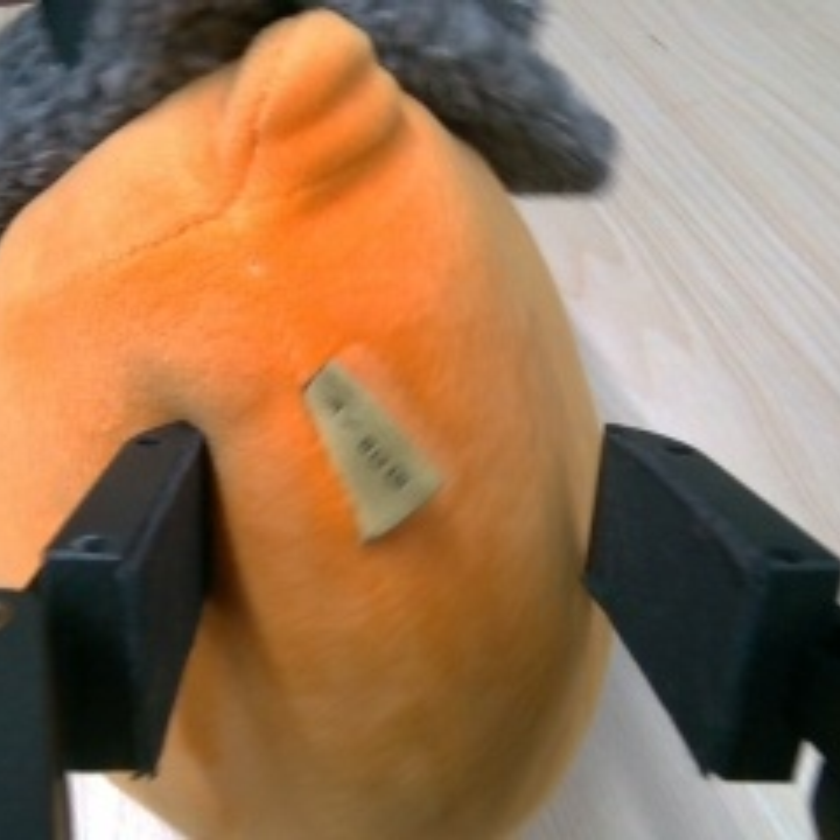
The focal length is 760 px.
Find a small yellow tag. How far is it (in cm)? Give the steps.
Pixel: (386, 474)
Opposite edges: (305, 393), (409, 515)
Size in pixels = sqrt((409 - 305)^2 + (515 - 393)^2) = 160 px
Physical size: about 2.3 cm
Depth = focal length * physical size / size in pixels = 760 * 2.3 / 160 = 10.9 cm
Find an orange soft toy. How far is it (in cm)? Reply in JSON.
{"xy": [271, 281], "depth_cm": 10.5}
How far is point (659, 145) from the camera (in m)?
0.29
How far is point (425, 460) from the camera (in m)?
0.11
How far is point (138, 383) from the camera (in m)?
0.10
